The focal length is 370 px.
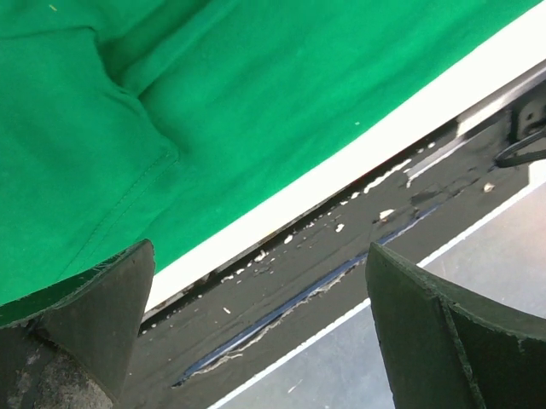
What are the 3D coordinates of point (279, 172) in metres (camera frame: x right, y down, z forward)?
(0.004, -0.020, 0.230)

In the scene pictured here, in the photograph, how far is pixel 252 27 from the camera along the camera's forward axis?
0.176m

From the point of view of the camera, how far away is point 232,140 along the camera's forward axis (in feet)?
0.667

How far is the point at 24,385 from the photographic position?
66 mm

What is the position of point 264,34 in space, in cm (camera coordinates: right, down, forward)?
(-0.4, -8.3, 18.0)

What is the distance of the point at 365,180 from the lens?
270 millimetres

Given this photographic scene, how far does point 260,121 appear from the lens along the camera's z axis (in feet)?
0.673

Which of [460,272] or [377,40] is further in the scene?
[460,272]

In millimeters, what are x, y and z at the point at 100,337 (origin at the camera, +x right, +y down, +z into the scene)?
(-47, 36, 98)

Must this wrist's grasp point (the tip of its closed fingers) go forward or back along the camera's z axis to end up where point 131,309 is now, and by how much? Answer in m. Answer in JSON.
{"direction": "back", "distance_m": 0.028}

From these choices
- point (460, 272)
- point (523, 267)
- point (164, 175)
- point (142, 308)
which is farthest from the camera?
point (523, 267)

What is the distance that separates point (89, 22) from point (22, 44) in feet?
0.090

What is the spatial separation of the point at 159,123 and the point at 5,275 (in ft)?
0.375

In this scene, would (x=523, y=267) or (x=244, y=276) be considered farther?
(x=523, y=267)

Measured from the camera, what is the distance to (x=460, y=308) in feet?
0.276

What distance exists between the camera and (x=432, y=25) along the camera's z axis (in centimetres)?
22.3

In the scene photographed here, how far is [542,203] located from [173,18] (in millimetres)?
408

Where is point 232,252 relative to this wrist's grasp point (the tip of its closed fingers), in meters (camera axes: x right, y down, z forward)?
(-0.022, 0.014, 0.100)

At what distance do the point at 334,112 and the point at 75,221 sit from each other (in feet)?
0.523

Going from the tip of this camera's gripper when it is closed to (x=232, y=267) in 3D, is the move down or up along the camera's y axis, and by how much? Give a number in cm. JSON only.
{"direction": "down", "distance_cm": 2.5}

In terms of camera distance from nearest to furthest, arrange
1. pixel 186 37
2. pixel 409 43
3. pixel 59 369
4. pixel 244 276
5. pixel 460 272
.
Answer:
pixel 59 369 → pixel 186 37 → pixel 409 43 → pixel 244 276 → pixel 460 272

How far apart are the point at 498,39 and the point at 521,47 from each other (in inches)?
1.09

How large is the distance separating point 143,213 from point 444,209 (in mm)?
250

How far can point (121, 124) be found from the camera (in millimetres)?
174

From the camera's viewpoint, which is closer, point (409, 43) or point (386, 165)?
point (409, 43)

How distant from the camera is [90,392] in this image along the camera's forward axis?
0.302ft

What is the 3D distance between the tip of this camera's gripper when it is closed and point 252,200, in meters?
0.086
